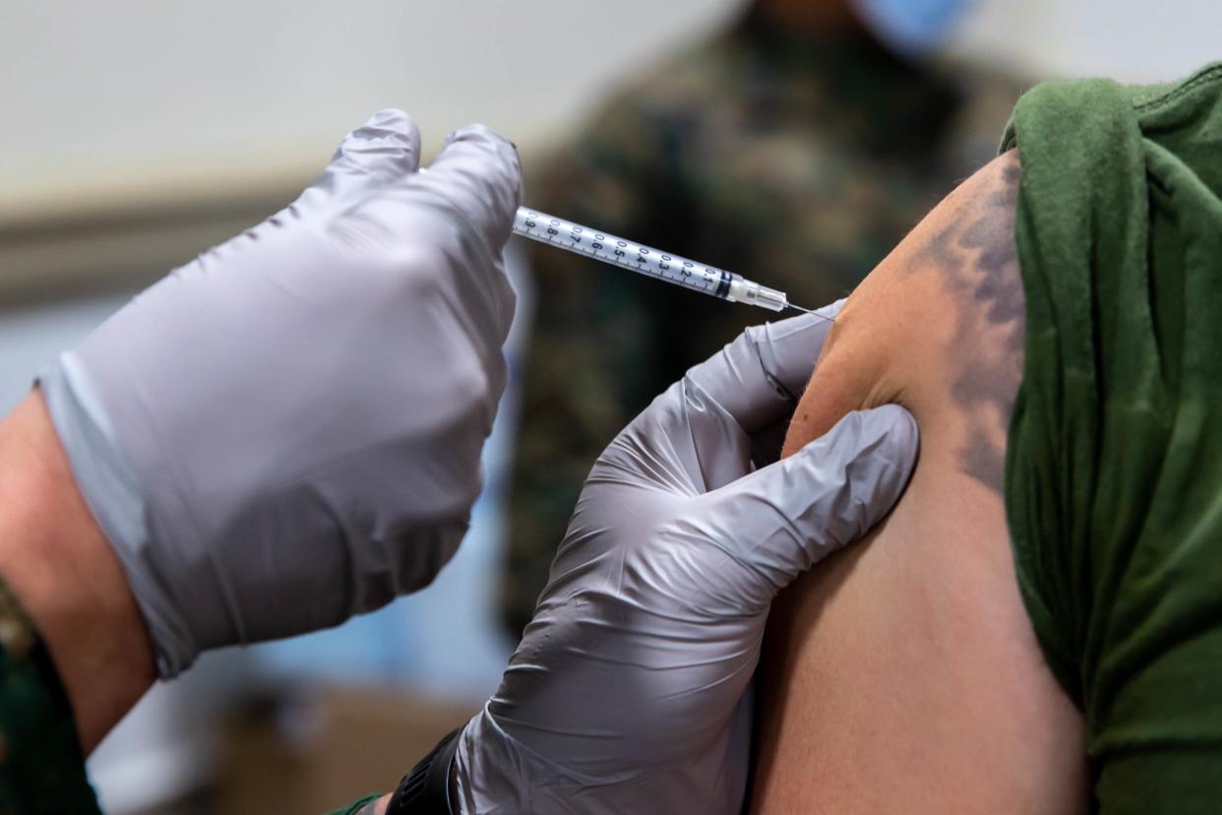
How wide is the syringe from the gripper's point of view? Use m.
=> 0.007 m
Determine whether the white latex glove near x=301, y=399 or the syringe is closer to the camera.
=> the white latex glove
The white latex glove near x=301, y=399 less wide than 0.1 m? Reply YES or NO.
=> YES
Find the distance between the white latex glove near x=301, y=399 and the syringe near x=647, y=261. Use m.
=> 0.121 m
